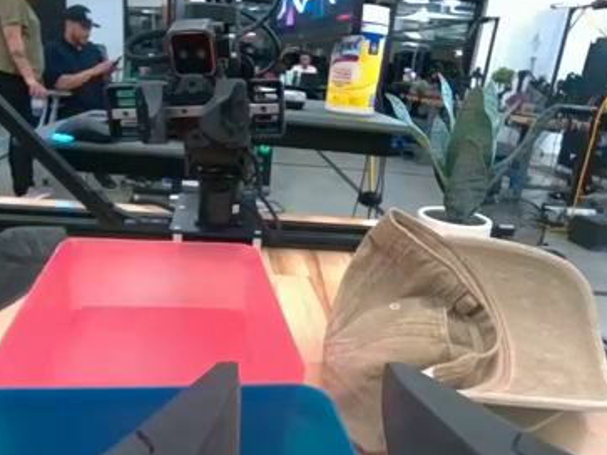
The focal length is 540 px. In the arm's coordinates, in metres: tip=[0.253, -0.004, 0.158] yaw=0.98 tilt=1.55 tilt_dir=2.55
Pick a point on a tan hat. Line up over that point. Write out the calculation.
Tan hat: pixel (467, 306)
Where the gripper would land: below the image
Gap right in the image ≈ 0.163 m
Gap up in the image ≈ 0.310 m
Image right, in the arm's axes = (cos(yaw), sin(yaw)) = (cos(0.98), sin(0.98)) = (0.557, 0.830)
Image up, in the arm's axes = (-sin(yaw), cos(yaw)) = (-0.830, 0.557)
Move = gap right × image right + gap up × image up = 0.163 × (0.557, 0.830) + 0.310 × (-0.830, 0.557) = (-0.167, 0.308) m
Target = tip + move = (0.253, -0.004) + (-0.167, 0.308) = (0.086, 0.304) m
Distance to move = √((-0.167)² + 0.308²) = 0.350 m
Already lined up (within 0.02 m)? 0.350 ≥ 0.02, so no
